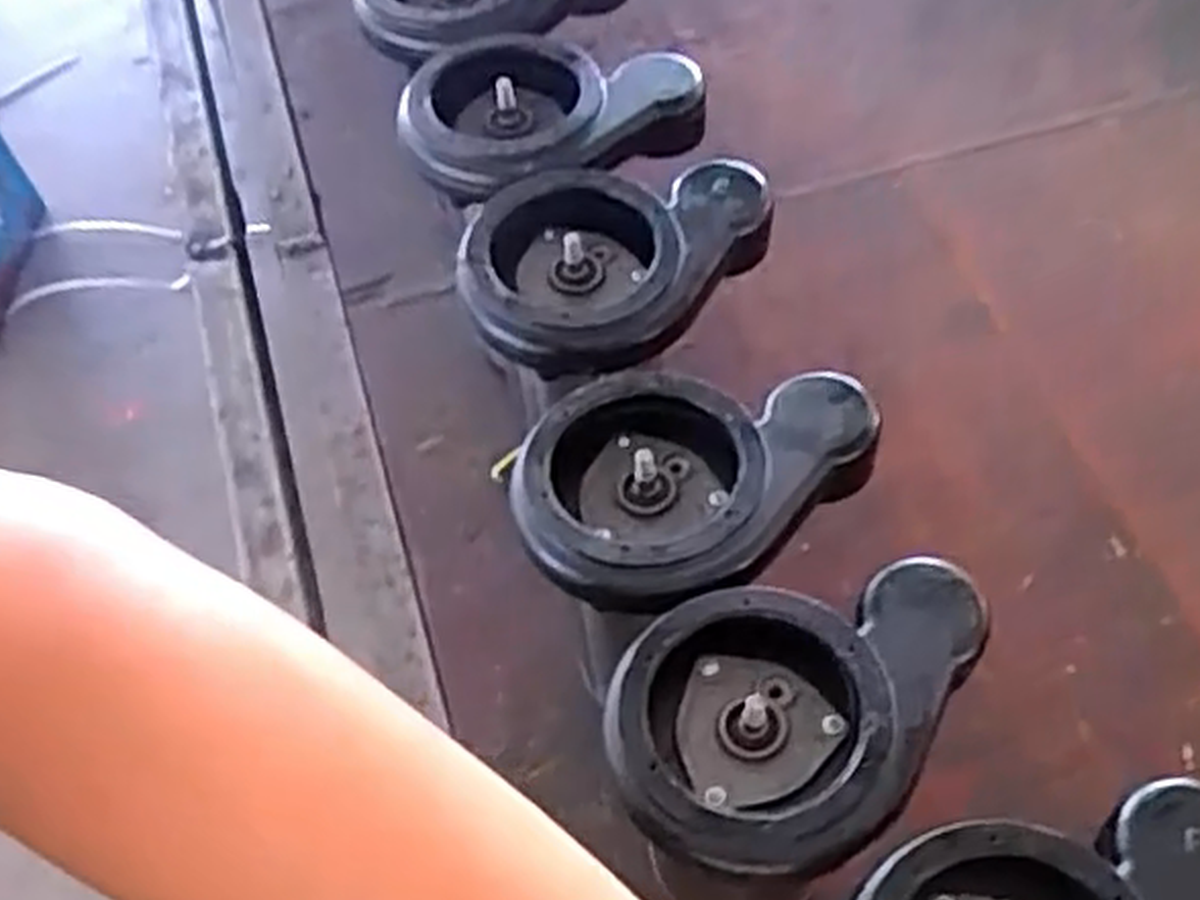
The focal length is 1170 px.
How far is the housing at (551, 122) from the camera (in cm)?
67.2
